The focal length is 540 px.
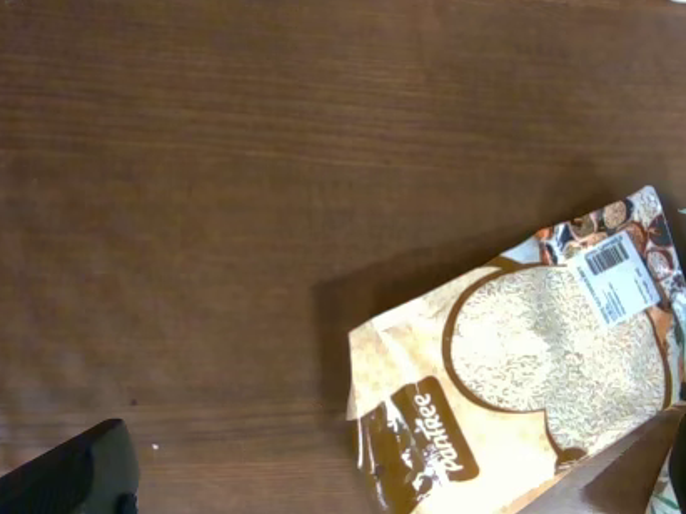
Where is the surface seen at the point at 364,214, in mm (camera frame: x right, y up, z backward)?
(14, 25, -324)

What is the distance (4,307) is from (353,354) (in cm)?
19.4

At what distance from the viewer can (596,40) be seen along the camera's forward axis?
323 mm

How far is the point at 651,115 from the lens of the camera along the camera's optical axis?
12.85 inches

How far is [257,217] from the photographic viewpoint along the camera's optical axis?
1.058 ft

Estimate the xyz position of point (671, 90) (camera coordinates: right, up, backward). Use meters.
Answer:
(0.212, 0.108, -0.326)

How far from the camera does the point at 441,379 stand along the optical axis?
309mm

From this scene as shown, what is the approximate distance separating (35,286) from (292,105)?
0.574 ft

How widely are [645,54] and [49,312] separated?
0.390 meters

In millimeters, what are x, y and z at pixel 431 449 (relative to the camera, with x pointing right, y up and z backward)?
(51, -111, -309)

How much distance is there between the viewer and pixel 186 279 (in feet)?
1.061

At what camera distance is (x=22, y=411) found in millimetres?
324

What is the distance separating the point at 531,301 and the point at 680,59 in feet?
0.613

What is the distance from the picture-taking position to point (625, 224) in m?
0.311

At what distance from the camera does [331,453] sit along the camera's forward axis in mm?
332

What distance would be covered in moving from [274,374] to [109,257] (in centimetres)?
11.4

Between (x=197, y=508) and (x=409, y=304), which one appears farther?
(x=197, y=508)

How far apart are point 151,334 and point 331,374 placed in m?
0.106

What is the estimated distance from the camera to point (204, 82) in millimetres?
318
